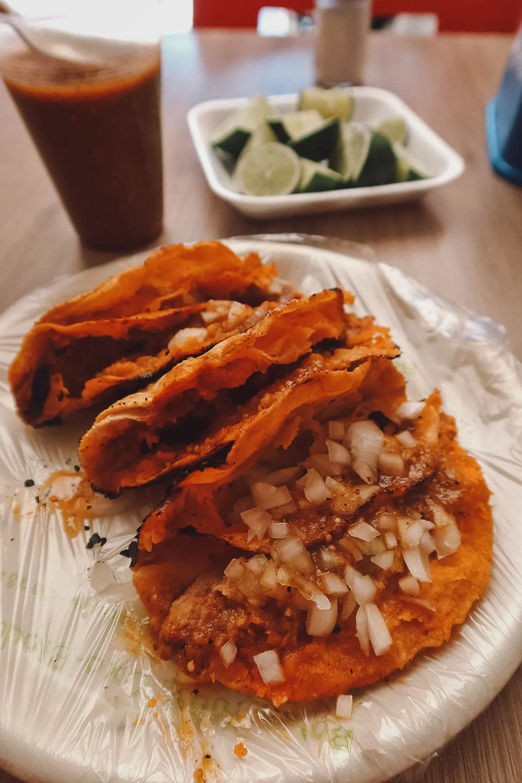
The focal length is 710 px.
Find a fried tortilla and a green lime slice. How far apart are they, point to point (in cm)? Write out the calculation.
Fried tortilla: pixel (346, 628), depth ≈ 22.1 cm
Green lime slice: pixel (268, 170), depth ≈ 39.8 cm
Offset in the image plane ≈ 19.8 cm
Depth offset = 39.8 - 22.1 = 17.7 cm
Straight-line distance = sqrt(offset in the image plane^2 + depth offset^2) = sqrt(19.8^2 + 17.7^2) = 26.6 cm
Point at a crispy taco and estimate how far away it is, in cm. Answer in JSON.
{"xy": [138, 326], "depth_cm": 26.1}
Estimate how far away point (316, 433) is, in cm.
24.5
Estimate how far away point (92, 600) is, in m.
0.23
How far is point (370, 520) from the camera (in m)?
0.23
